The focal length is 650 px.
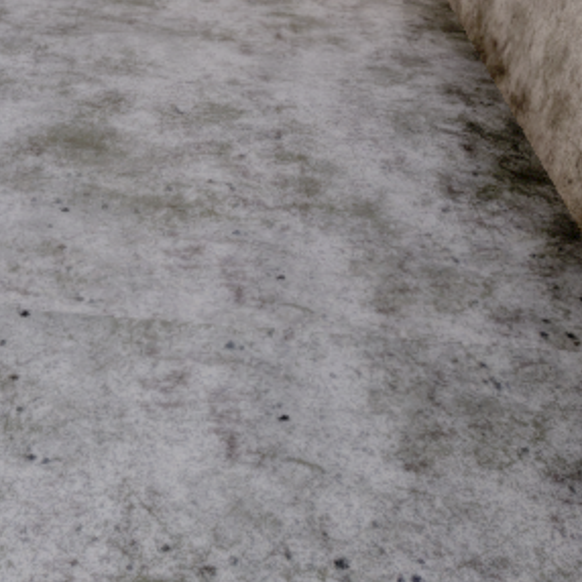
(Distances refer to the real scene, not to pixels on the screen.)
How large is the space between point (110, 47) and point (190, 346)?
1.97 metres

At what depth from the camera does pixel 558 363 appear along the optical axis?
1970mm

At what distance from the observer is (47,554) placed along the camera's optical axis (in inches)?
54.2

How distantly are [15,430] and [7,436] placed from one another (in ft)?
0.08

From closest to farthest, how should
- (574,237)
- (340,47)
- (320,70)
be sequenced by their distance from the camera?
(574,237), (320,70), (340,47)

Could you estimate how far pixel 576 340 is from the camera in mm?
2046

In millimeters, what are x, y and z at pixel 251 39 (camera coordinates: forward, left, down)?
(3348, 217, -1338)

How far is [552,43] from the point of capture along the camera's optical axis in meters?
2.72

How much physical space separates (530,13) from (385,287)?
1.68 m

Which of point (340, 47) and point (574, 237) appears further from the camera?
point (340, 47)

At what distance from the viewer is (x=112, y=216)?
218cm

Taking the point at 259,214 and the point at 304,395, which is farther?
the point at 259,214

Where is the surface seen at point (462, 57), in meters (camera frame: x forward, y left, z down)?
(3.47, -0.90, -1.25)

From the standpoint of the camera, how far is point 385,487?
63.3 inches

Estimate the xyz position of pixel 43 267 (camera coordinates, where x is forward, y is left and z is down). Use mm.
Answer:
(1964, 772, -77)

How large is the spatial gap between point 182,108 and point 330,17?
1.41 m

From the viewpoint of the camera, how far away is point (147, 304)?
192cm

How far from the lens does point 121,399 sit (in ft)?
5.48

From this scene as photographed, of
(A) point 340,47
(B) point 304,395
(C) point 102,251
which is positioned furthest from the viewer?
(A) point 340,47

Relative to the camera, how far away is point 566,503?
1649 millimetres

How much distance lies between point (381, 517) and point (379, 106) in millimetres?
1974

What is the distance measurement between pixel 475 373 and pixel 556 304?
17.8 inches

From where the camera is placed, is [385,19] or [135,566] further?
[385,19]
